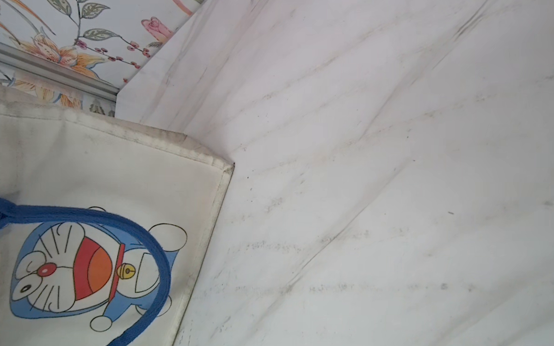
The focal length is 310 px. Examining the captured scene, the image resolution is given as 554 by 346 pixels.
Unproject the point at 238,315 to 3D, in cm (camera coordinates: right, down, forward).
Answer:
(-4.2, 15.0, 34.3)

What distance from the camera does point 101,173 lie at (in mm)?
337

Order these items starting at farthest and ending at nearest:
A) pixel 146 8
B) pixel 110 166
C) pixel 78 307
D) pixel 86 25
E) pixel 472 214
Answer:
pixel 86 25, pixel 146 8, pixel 78 307, pixel 110 166, pixel 472 214

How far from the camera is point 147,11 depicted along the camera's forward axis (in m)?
0.630

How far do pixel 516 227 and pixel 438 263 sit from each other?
2.09 inches

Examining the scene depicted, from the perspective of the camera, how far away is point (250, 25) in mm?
437

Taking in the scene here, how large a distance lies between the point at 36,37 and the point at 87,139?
0.533m

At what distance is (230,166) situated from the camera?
1.312ft

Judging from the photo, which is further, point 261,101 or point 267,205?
point 261,101

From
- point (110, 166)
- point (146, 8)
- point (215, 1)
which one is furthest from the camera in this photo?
point (146, 8)

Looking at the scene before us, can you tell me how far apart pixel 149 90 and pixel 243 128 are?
343mm

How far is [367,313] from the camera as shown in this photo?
0.779ft

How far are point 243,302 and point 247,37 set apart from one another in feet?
1.046

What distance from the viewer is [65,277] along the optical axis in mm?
356

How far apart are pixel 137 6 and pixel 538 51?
0.639 metres

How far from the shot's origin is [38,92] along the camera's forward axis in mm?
760

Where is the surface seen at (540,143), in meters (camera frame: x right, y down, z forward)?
(0.164, -0.017, 0.181)

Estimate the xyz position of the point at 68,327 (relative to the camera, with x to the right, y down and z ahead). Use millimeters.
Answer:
(-241, 169, 371)

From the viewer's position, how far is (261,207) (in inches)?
13.84

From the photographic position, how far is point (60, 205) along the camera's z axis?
1.040 ft

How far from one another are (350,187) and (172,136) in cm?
21.2

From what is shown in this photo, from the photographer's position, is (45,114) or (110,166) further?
(110,166)

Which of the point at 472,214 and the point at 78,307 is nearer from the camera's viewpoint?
the point at 472,214
